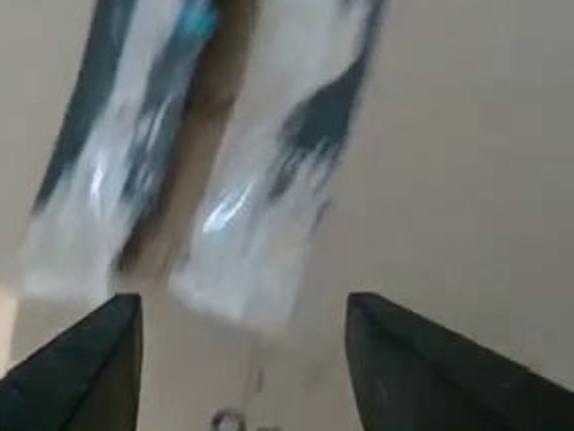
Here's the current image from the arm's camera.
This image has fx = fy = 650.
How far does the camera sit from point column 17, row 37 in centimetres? Roughly 18.3 cm.
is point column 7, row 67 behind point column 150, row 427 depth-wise no
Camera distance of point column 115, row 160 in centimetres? That's 17.4 cm.
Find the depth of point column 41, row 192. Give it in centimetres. Point column 41, row 192 sits about 18.1 cm away.
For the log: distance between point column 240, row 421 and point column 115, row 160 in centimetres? I'd say 14.9 cm.
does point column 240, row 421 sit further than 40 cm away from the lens no
